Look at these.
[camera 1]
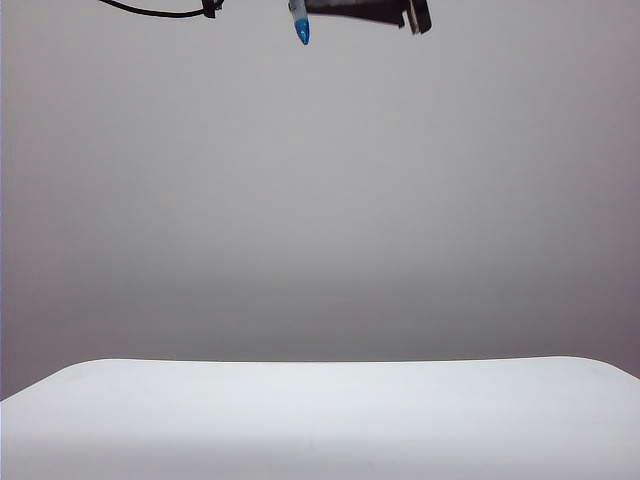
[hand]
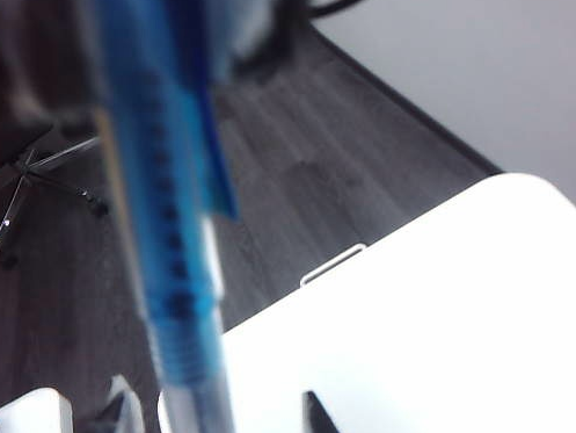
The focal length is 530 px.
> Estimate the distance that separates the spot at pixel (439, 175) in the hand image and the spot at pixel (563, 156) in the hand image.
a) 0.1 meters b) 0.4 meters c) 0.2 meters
b
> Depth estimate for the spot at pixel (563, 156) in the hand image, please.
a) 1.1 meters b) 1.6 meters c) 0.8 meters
a
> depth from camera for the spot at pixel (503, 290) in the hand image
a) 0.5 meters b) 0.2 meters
a
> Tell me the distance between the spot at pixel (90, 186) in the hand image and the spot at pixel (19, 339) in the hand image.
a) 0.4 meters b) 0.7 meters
b
